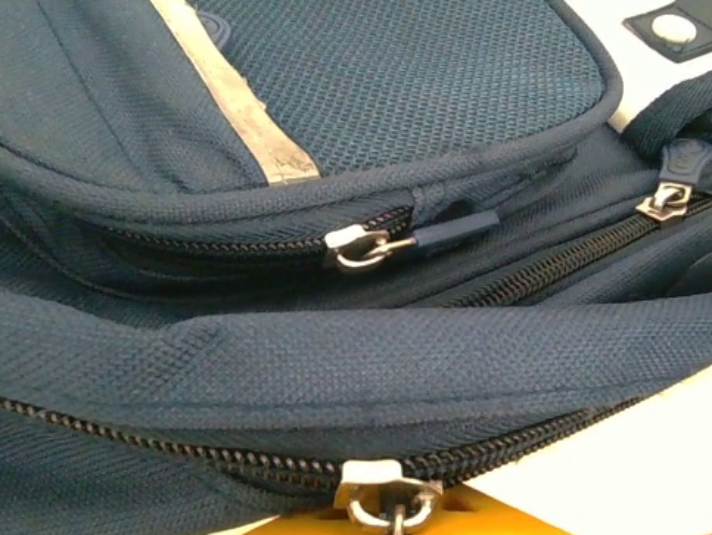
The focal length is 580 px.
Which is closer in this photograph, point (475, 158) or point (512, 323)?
point (512, 323)

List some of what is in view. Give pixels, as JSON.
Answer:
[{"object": "student bag", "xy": [364, 65]}]

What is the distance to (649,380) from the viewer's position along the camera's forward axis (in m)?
0.08

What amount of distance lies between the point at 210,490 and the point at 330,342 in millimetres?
42

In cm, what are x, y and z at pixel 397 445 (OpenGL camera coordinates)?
(0.6, -2.4, -7.5)

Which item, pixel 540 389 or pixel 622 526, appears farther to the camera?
pixel 622 526

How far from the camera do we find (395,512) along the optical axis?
75 millimetres

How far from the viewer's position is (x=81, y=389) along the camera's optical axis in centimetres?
6.7

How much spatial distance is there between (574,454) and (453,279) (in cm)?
13.1

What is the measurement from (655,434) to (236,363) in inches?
8.67

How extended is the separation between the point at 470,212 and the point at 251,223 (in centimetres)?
5.7

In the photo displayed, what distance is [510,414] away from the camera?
2.85 inches

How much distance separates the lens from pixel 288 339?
0.240 feet

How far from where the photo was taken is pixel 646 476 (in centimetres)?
22.3

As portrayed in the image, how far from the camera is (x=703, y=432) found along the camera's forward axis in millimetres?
235

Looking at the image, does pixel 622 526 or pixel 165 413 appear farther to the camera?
pixel 622 526

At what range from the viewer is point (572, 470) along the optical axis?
21.9 cm

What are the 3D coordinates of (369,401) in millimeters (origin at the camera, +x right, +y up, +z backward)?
(2, -16, -68)
